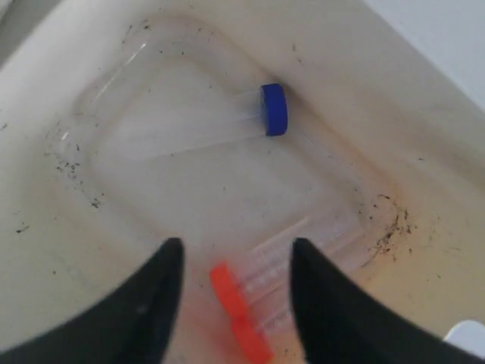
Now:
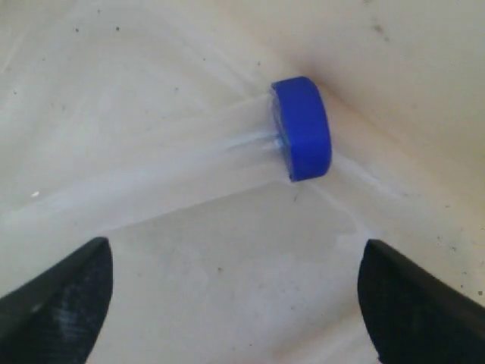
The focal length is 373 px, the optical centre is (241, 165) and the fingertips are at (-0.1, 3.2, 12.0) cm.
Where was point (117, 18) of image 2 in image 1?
[182, 47]
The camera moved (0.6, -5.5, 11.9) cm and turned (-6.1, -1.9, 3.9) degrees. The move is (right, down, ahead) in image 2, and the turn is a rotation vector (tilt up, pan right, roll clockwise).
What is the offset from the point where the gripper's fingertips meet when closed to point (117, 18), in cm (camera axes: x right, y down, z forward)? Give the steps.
Match in image 1: (182, 47)
Lens distortion: small
With the camera's turn undone = (182, 47) rotated by (6.1, 1.9, -3.9) degrees = (183, 6)
Disparity in x = 183 − 117 = 66 px
Pixels from centre = 183 − 241 = -58 px
Depth = (focal length × move right − pixels from centre × move ahead) ÷ disparity = (373 × 0.6 − (-58) × 11.9) ÷ 66 = (223.8 − (-690.2)) ÷ 66 = 914 ÷ 66 = 13.8 cm
Right of the camera = (x − centre x) × depth ÷ focal length = (117 − 241) × 13.8 ÷ 373 = -4.6 cm
Down from the camera = (y − centre y) × depth ÷ focal length = (18 − 165) × 13.8 ÷ 373 = -5.4 cm
From the fingertips = (right, down, depth) − fingertips = (-4.6, -5.4, 13.8) − (-0.1, 3.2, 12.0) = (-4.5, -8.6, 1.8) cm
Between the fingers? no
